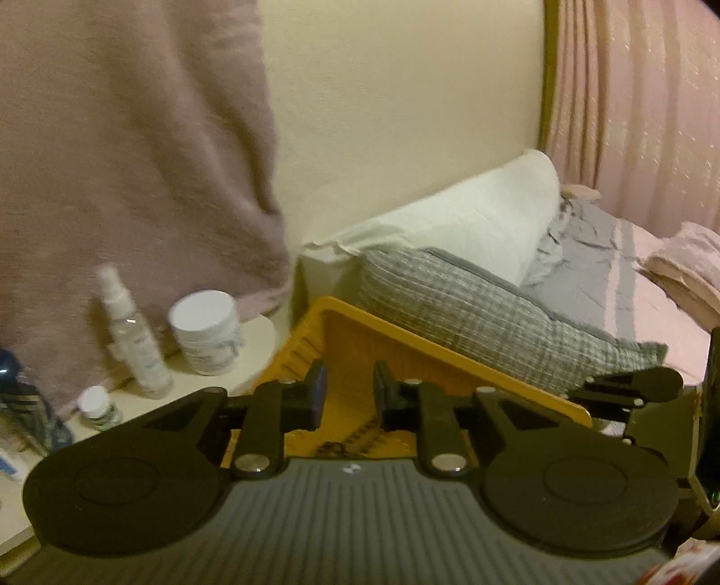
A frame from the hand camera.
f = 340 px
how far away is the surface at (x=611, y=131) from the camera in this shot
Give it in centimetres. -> 144.7 centimetres, roughly.
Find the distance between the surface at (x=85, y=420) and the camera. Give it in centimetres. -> 21.3 centimetres, roughly.
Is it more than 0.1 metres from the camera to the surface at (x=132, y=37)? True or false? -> true
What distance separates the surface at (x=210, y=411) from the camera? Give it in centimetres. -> It's about 7.9 centimetres away.
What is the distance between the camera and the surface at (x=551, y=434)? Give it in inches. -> The surface at (x=551, y=434) sits about 2.4 inches away.
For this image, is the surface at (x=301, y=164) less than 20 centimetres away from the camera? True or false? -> false
